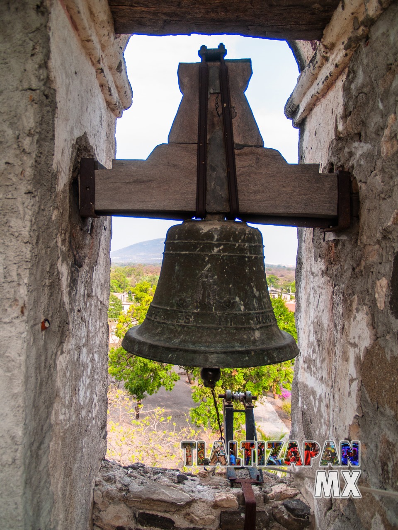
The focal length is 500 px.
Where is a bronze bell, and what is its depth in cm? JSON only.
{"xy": [211, 302], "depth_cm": 195.2}
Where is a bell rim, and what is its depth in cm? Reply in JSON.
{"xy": [207, 353], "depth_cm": 184.3}
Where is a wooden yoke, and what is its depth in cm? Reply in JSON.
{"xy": [252, 168], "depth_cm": 216.8}
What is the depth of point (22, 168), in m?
1.798
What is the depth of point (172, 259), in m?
2.071
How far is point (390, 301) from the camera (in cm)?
198.0
